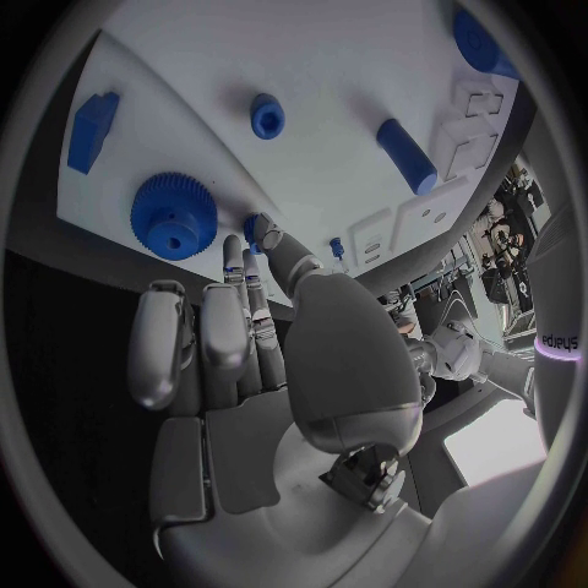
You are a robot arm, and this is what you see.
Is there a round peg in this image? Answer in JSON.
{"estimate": true}
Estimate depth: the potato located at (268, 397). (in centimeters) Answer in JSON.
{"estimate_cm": null}
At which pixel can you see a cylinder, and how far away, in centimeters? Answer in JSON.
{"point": [406, 154], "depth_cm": 6.0}
